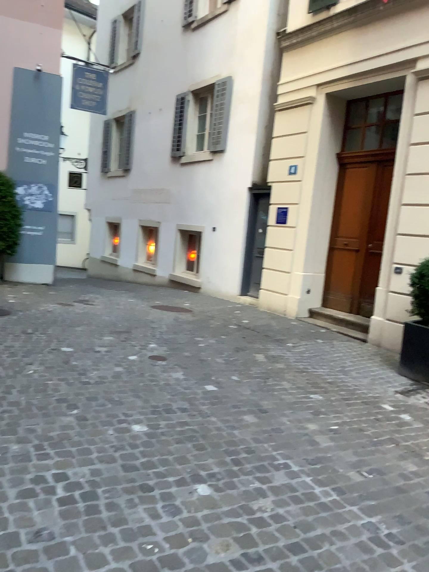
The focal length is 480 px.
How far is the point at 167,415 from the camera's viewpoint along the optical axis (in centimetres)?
326

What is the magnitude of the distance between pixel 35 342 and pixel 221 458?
2407 millimetres

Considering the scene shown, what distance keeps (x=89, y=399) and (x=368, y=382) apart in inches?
111

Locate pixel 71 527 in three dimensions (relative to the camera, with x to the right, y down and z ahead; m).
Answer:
(-0.59, 1.03, 1.97)

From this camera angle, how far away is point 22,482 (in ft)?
7.29

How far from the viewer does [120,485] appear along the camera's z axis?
233 centimetres

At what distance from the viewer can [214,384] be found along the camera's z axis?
4.13 m

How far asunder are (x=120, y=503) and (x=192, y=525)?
0.35 meters

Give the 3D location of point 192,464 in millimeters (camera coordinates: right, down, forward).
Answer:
(-120, 1034, 2658)

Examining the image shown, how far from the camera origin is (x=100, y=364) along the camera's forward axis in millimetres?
4145

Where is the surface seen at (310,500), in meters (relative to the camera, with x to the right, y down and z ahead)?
(0.51, 1.16, 2.49)

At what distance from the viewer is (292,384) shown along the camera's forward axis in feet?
14.4

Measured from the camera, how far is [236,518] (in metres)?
2.23

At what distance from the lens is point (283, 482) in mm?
2631

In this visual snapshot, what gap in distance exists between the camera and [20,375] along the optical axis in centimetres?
352

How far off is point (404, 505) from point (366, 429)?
1052 millimetres
